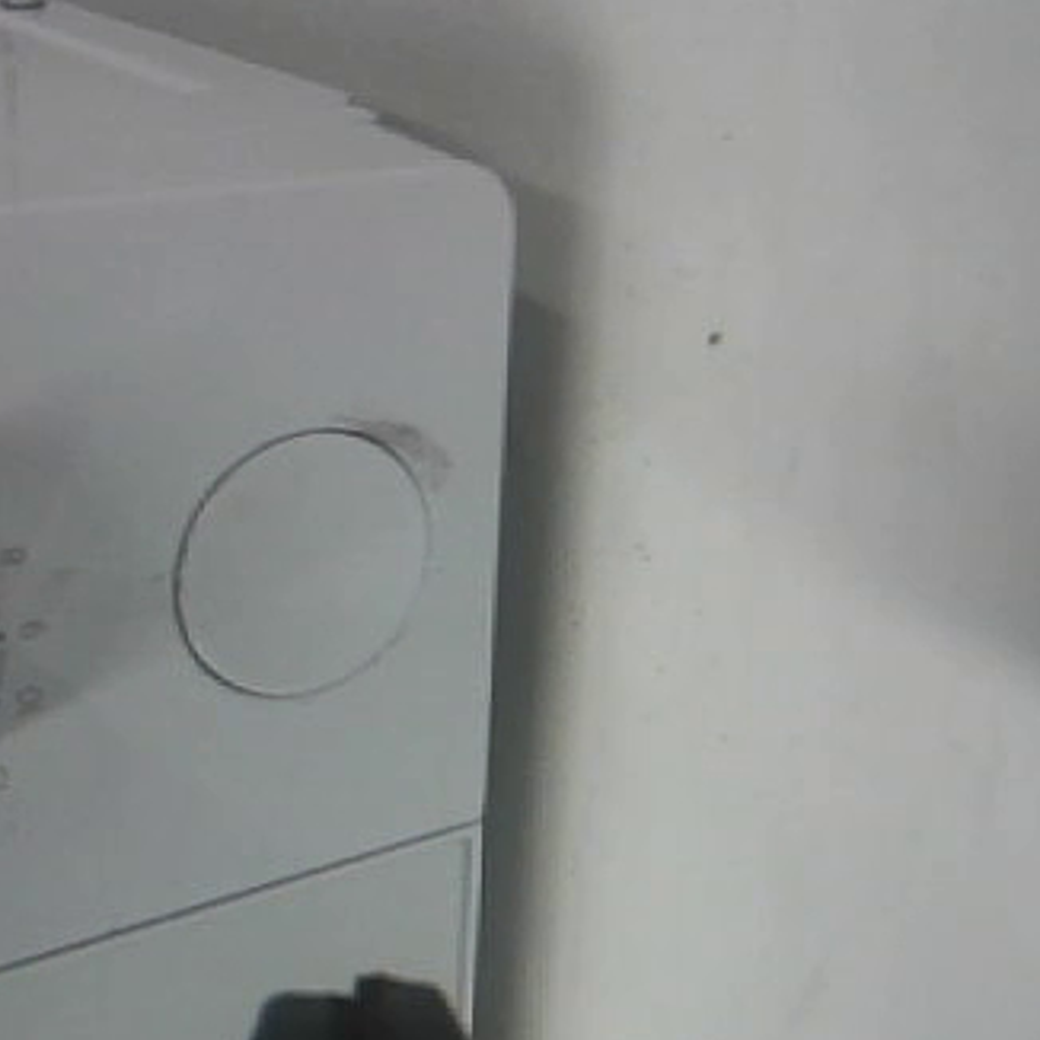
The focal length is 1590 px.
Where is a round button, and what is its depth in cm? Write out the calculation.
Location: (301, 559)
Opposite edges: (239, 689), (366, 435)
Span in pixels = sqrt((366 - 239)**2 + (689 - 435)**2) = 284 px
Actual span ~ 3.5 cm
Distance from the camera = focal length * actual span / span in pixels = 1590 * 3.5 / 284 = 19.6 cm
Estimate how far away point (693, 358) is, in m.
0.191
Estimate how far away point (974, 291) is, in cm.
15.4
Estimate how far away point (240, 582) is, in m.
0.190
